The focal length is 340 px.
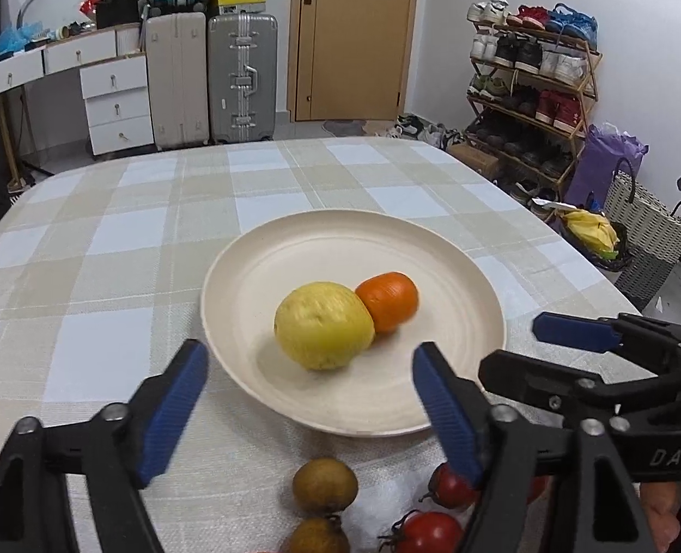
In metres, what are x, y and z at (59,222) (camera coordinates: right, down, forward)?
(-0.349, -0.062, 0.307)

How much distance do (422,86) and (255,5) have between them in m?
1.329

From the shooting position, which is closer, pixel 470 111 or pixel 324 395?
pixel 324 395

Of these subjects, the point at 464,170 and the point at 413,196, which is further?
the point at 464,170

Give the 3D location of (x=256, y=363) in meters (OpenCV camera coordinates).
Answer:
(-0.054, 0.058, 0.210)

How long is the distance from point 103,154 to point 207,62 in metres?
0.740

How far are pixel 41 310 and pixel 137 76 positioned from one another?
1.519 m

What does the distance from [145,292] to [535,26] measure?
1929mm

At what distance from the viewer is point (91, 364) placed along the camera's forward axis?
0.185 metres

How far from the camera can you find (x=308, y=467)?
0.481ft

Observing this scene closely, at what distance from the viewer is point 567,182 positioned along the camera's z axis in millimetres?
1417

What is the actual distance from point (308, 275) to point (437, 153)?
44.1 cm

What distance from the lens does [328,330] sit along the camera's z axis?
0.185 meters

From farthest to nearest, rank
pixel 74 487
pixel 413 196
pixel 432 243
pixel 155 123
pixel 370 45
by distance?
pixel 370 45 > pixel 155 123 > pixel 413 196 > pixel 432 243 > pixel 74 487

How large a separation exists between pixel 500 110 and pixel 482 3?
2.204ft

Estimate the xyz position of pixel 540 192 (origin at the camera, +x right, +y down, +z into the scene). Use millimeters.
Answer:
(1061, -419, 1499)

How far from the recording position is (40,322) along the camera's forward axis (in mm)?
198

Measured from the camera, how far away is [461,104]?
74.13 inches

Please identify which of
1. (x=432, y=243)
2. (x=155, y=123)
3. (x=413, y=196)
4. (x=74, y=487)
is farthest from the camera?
(x=155, y=123)

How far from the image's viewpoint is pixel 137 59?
1099 millimetres

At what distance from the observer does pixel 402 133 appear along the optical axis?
5.920ft

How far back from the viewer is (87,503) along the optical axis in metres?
0.114
